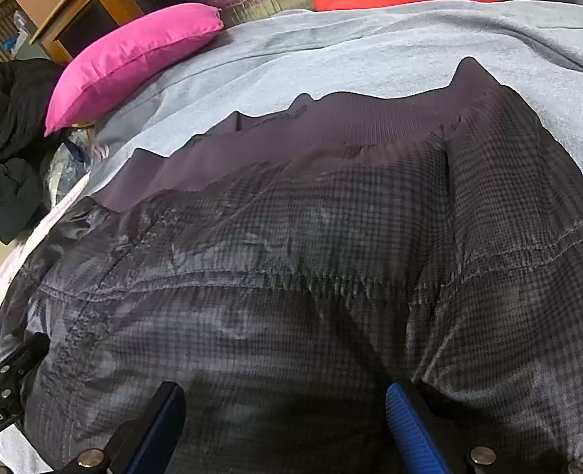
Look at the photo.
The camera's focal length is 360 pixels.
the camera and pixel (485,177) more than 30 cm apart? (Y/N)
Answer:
N.
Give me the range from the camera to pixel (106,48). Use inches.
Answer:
Approx. 20.9 in.
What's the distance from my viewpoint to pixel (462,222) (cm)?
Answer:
Approx. 12.8 cm.
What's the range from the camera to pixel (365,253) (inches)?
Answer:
Approx. 4.9 in.
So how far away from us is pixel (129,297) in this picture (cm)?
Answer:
Approx. 15.4 cm.
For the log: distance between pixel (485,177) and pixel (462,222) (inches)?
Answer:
Approx. 1.0 in.
